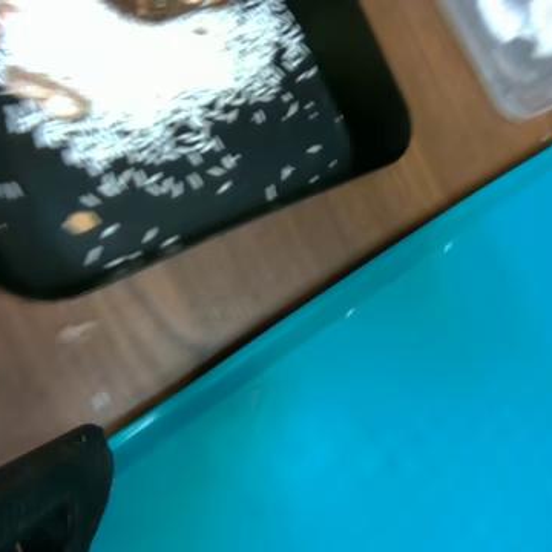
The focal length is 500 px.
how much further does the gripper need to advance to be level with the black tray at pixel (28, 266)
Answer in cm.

9.8

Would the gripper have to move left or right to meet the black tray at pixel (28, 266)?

left

